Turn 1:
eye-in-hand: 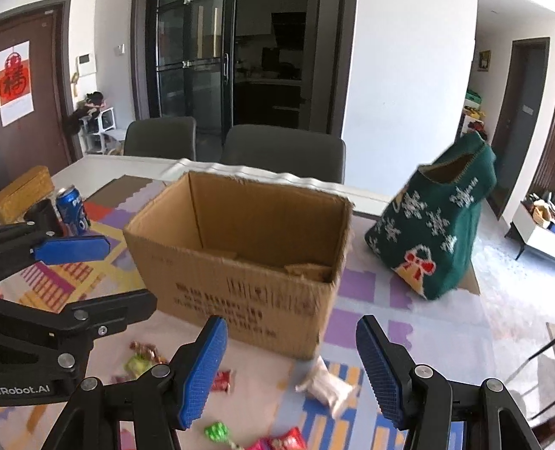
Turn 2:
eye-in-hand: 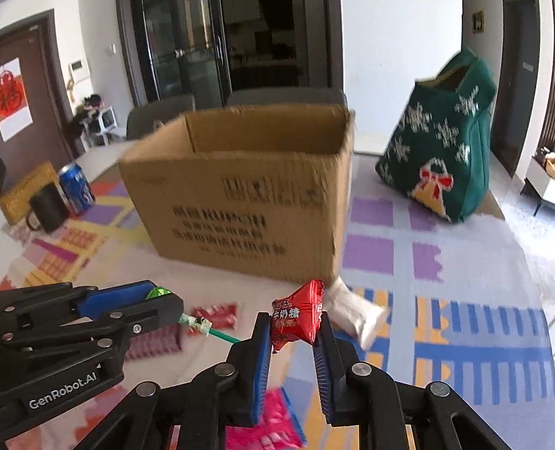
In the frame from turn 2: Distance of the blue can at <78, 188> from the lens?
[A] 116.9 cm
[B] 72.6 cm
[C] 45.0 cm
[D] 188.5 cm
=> C
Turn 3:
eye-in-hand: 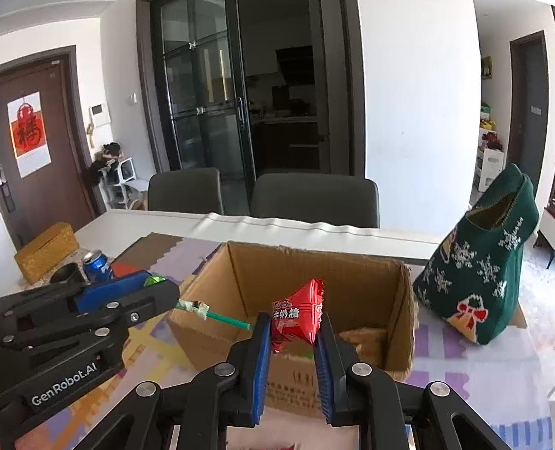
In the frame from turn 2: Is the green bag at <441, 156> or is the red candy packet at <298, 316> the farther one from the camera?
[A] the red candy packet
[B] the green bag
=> B
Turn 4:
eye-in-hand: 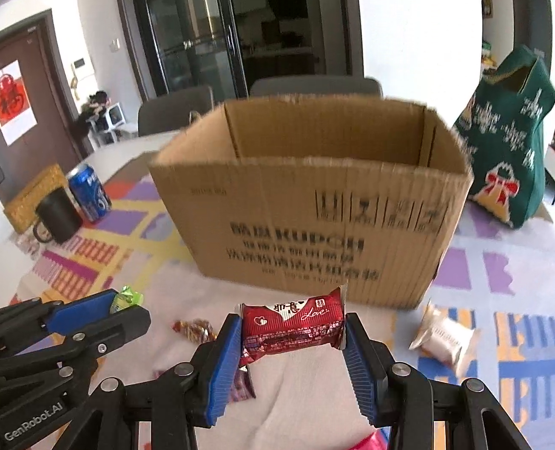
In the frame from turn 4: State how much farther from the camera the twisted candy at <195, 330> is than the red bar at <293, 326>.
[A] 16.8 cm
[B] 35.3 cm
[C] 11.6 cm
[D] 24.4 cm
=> C
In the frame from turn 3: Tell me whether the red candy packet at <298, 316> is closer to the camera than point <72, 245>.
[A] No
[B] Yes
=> B
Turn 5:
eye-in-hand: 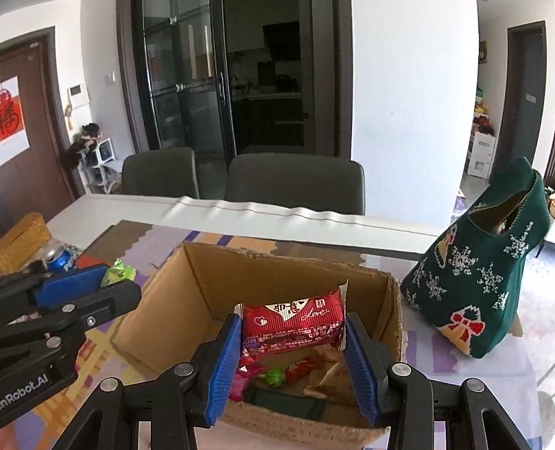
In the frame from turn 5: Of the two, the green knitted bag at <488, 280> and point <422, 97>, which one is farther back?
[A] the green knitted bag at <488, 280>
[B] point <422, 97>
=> B
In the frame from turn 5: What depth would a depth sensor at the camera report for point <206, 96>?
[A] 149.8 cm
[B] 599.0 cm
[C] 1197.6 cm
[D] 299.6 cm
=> A
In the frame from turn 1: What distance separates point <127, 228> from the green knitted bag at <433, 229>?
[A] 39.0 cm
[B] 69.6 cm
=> A
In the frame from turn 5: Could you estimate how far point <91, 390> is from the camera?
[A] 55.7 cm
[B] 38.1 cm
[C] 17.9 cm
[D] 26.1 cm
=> D
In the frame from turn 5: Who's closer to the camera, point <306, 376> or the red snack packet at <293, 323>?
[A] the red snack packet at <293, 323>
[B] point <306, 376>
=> A
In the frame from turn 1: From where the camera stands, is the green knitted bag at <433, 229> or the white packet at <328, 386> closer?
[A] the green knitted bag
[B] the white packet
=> B
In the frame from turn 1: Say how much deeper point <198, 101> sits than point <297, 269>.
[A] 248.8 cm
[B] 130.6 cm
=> B
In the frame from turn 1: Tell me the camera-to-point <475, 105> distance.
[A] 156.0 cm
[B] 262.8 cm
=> B
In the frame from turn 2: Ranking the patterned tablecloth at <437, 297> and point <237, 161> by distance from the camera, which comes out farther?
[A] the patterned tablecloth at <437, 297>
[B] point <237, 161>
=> A
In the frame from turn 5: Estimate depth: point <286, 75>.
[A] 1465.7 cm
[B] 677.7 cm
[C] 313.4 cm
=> C
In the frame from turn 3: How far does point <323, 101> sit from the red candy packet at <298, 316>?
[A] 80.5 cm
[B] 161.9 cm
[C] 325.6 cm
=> B
